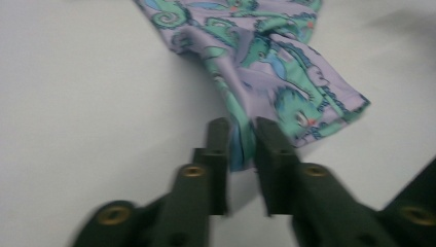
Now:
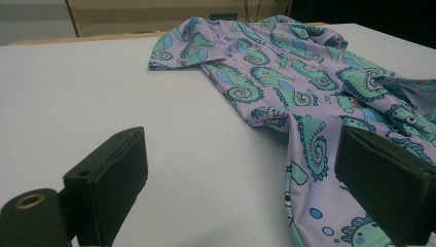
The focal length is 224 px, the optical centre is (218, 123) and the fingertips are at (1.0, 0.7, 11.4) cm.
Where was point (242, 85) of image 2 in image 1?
[168, 10]
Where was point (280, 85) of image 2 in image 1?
[208, 6]
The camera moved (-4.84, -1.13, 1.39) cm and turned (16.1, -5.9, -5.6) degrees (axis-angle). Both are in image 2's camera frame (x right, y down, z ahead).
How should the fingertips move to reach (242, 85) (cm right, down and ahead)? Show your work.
Same point in image 1: (168, 10)
Lens distortion: small
Corrected for the turn = (168, 10) rotated by (-16.1, 5.9, 5.6) degrees = (202, 79)
Parallax in x = 202 - 242 = -40 px
Pixels from centre = 202 - 218 = -16 px
Depth = (focal length * move right - pixels from centre * move ahead) / parallax = (224 * (-4.84) - (-16) * 1.39) / (-40) = (-1084.16 - (-22.24)) / (-40) = -1061.92 / (-40) = 26.5 cm
Right of the camera = (x - centre x) * depth / focal length = (242 - 218) * 26.5 / 224 = 2.8 cm
Down from the camera = (y - centre y) * depth / focal length = (85 - 123) * 26.5 / 224 = -4.5 cm
From the fingertips = (right, down, depth) - fingertips = (2.8, -4.5, 26.5) - (1.0, 0.7, 11.4) = (1.8, -5.2, 15.1) cm
Would closing now pinch that exact spot? no
